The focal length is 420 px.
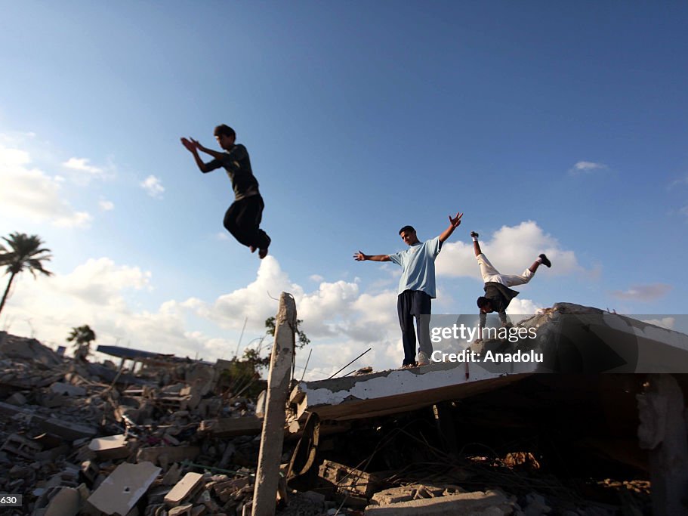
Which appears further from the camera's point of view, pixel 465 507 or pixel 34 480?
pixel 34 480

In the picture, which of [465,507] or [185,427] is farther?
[185,427]

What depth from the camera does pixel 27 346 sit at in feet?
62.1

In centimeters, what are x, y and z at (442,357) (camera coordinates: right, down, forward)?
(107, 109, 452)

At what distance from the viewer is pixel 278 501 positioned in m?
4.03

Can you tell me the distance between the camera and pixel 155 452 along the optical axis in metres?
7.44

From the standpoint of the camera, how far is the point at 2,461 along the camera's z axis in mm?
7328

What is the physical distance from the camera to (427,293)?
16.0 ft

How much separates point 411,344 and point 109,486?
15.0 feet

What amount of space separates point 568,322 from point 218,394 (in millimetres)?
11013

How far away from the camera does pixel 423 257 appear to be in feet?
16.6

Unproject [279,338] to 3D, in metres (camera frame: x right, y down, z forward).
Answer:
(-0.59, 0.75, 3.84)

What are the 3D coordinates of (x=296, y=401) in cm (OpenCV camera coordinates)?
(-47, 142, 411)

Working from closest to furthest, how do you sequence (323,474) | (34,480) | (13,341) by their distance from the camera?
(323,474)
(34,480)
(13,341)

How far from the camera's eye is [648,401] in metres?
4.06

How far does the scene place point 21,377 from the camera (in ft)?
39.9

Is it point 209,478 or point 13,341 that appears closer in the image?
point 209,478

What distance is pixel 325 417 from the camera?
448cm

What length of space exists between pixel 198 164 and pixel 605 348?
168 inches

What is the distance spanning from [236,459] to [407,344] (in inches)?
190

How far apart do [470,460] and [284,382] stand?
3064 millimetres

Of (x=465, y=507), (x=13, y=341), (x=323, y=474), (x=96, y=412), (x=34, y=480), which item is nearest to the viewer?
(x=465, y=507)

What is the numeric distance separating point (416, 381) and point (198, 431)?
5769 millimetres
